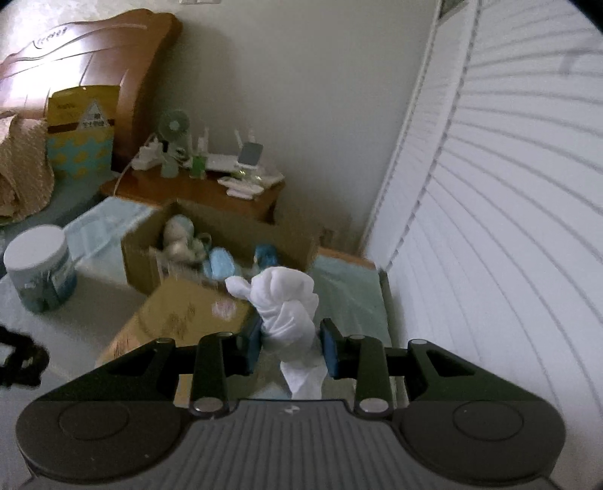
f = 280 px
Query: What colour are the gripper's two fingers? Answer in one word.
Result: Black
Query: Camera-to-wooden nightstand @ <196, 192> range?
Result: 0.723 meters
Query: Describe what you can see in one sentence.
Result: My black gripper holds a bunched white cloth in a bedroom, in front of an open cardboard box of soft-looking items, with a wooden headboard and a cluttered nightstand behind and white slatted panels on the right.
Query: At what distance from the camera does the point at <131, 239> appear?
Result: 0.302 meters
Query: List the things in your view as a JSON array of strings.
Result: ["black gripper", "bunched white cloth", "open cardboard box", "white tub", "wooden headboard", "yellow and blue bag", "wooden nightstand", "small fan", "white slatted panels"]
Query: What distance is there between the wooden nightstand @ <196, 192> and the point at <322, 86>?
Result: 0.530 meters
